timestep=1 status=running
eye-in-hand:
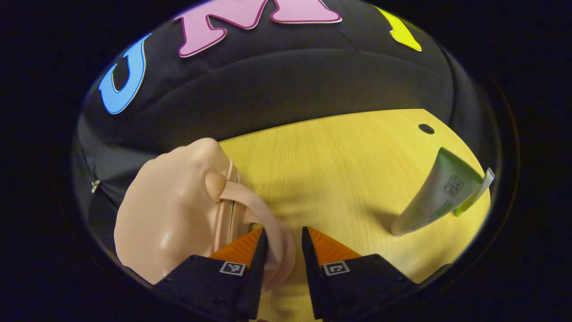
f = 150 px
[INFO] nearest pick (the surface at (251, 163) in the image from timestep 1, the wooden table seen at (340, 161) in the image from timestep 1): The wooden table seen at (340, 161) in the image from timestep 1.
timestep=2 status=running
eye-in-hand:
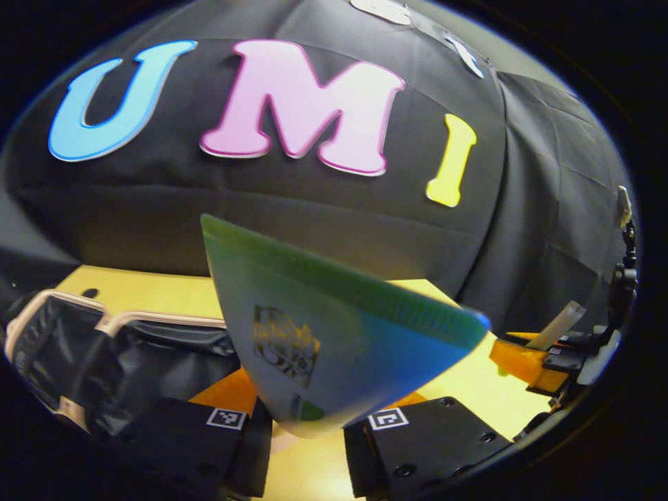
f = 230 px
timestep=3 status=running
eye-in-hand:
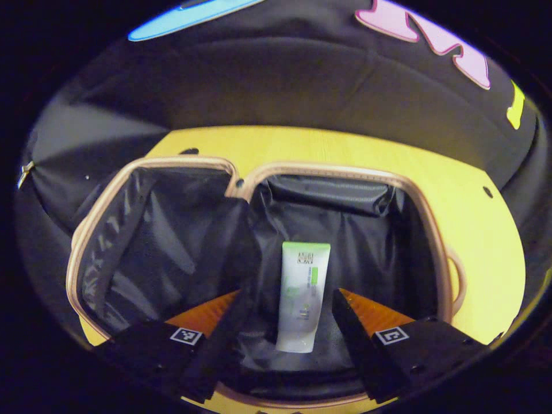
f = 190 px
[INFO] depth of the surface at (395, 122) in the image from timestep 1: 307 mm.
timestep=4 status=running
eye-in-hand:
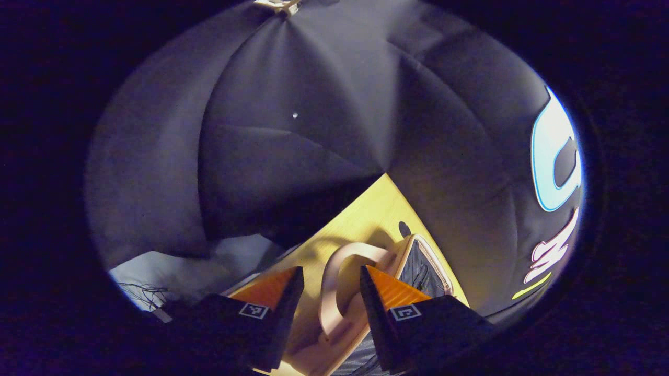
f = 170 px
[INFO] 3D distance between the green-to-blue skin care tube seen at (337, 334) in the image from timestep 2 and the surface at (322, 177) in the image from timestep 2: 399 mm.
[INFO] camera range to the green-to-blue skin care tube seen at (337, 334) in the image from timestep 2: 46 mm.
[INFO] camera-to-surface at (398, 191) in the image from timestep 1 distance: 189 mm.
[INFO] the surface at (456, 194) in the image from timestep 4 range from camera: 328 mm.
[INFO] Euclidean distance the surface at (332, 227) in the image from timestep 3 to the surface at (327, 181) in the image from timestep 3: 73 mm.
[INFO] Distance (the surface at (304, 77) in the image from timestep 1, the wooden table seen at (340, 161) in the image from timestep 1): 227 mm.
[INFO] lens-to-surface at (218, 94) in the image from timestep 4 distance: 188 mm.
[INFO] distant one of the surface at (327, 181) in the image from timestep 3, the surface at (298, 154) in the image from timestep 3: The surface at (298, 154) in the image from timestep 3.
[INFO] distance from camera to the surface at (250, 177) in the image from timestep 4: 362 mm.
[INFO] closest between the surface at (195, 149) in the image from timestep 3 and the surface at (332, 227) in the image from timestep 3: The surface at (332, 227) in the image from timestep 3.
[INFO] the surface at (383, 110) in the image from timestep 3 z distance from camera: 282 mm.
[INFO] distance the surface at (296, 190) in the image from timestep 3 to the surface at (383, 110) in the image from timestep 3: 281 mm.
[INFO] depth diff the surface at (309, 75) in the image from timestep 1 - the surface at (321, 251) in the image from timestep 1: 178 mm.
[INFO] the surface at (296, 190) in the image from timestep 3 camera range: 243 mm.
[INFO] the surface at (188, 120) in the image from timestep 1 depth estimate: 341 mm.
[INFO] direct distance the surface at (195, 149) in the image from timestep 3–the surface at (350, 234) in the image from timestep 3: 387 mm.
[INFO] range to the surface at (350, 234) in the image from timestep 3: 239 mm.
